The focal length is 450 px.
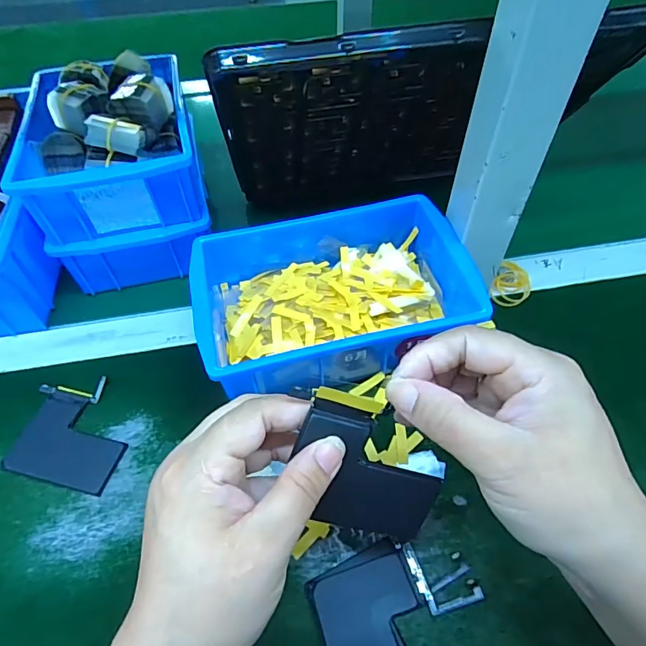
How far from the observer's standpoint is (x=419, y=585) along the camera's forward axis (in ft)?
0.841

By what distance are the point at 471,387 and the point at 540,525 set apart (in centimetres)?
7.2

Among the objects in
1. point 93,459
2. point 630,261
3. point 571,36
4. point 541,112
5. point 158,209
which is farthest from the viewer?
point 630,261

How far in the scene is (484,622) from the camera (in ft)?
0.820

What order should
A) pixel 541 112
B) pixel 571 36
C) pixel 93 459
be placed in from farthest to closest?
pixel 93 459 → pixel 541 112 → pixel 571 36

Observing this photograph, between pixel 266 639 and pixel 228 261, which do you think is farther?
pixel 228 261

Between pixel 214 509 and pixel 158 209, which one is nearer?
pixel 214 509

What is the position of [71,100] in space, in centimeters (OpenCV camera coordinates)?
(-20.3, -17.9, 36.2)

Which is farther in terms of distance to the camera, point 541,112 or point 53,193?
point 53,193

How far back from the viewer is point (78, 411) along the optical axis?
335mm

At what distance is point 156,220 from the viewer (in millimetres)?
367

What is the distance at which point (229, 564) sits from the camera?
0.530 ft

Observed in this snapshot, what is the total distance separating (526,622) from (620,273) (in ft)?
1.021

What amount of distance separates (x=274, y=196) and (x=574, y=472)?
41.9 cm

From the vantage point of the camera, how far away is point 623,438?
1.023ft

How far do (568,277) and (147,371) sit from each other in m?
0.376

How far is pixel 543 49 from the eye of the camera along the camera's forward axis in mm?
237

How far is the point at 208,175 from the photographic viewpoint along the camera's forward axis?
1.741 feet

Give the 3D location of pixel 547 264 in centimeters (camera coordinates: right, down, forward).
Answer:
(21.1, -5.5, 42.2)

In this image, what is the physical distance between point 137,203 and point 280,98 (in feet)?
0.454

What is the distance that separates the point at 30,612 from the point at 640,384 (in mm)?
430

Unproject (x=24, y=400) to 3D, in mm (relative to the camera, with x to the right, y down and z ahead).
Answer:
(-225, 58, 339)

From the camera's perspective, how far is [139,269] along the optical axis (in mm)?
407
